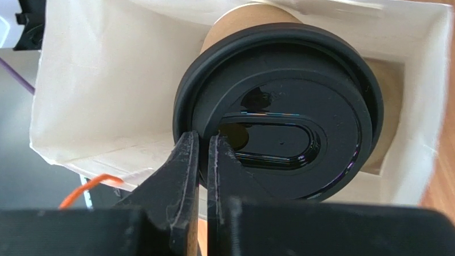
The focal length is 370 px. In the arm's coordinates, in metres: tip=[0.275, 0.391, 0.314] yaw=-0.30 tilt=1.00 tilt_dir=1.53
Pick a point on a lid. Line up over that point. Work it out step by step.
Lid: pixel (280, 89)
Where the gripper would land: (305, 128)
Offset right in the image ≈ 0.033 m (as if seen from straight overhead; perspective puts the point's pixel left of the landing spot)
Offset up in the image ≈ 0.019 m
Image right, in the arm's axes = (cos(yaw), sin(yaw)) = (cos(-0.30), sin(-0.30)) = (0.955, -0.296)
Image up, in the arm's axes = (-sin(yaw), cos(yaw)) = (0.296, 0.955)
Move = offset right * image right + offset up * image up = 0.033 * (0.955, -0.296) + 0.019 * (0.296, 0.955) = (0.037, 0.008) m
Goal = tip + move = (0.275, 0.391) + (0.037, 0.008) = (0.312, 0.399) m
Length of the move = sqrt(0.037^2 + 0.008^2) = 0.038 m
Already lined up (within 0.02 m)? 0.038 >= 0.02, so no
